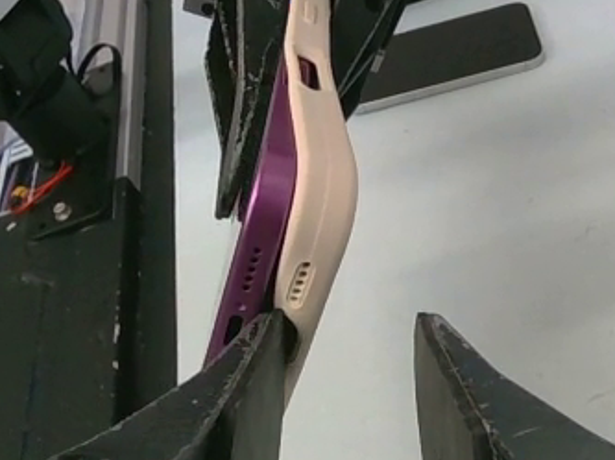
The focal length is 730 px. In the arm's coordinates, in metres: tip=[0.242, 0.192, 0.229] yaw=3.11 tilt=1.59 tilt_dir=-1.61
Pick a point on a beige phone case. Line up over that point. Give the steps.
Beige phone case: at (303, 285)
Going straight down, the gripper lands at: (349, 326)
Error right in the image ≈ -0.003 m
Error up in the image ≈ -0.002 m
Image right, in the arm's axes = (cos(yaw), sin(yaw)) = (cos(3.11), sin(3.11)) = (-1.000, 0.032)
Image up, in the arm's axes = (-sin(yaw), cos(yaw)) = (-0.032, -1.000)
Move = error right × image right + error up × image up = -0.003 × (-1.000, 0.032) + (-0.002) × (-0.032, -1.000) = (0.003, 0.002) m
Goal = tip + move = (0.242, 0.192) + (0.003, 0.002) = (0.245, 0.194) m
Distance to move = √(0.003² + 0.002²) = 0.004 m
Lined up before moving (within 0.02 m)? 0.004 < 0.02, so yes
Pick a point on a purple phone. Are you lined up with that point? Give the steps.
Purple phone: at (246, 296)
Going straight down, the gripper lands at: (349, 326)
Error right in the image ≈ -0.015 m
Error up in the image ≈ -0.002 m
Image right, in the arm's axes = (cos(yaw), sin(yaw)) = (cos(3.11), sin(3.11)) = (-1.000, 0.032)
Image up, in the arm's axes = (-sin(yaw), cos(yaw)) = (-0.032, -1.000)
Move = error right × image right + error up × image up = -0.015 × (-1.000, 0.032) + (-0.002) × (-0.032, -1.000) = (0.015, 0.002) m
Goal = tip + move = (0.242, 0.192) + (0.015, 0.002) = (0.257, 0.194) m
Distance to move = √(0.015² + 0.002²) = 0.015 m
Lined up (within 0.02 m)? 0.015 < 0.02, so yes
